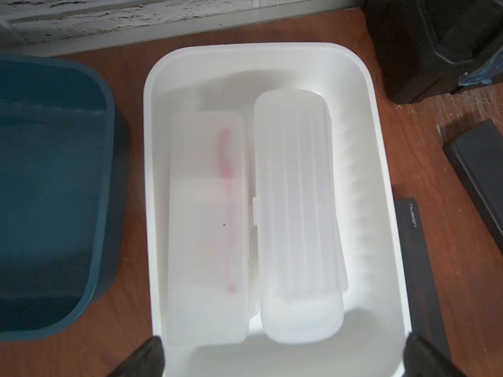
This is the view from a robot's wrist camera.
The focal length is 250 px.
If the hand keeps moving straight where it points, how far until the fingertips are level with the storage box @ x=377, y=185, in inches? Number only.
7.6

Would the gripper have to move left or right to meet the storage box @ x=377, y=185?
right

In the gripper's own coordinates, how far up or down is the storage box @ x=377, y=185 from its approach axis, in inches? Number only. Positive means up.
-1.1

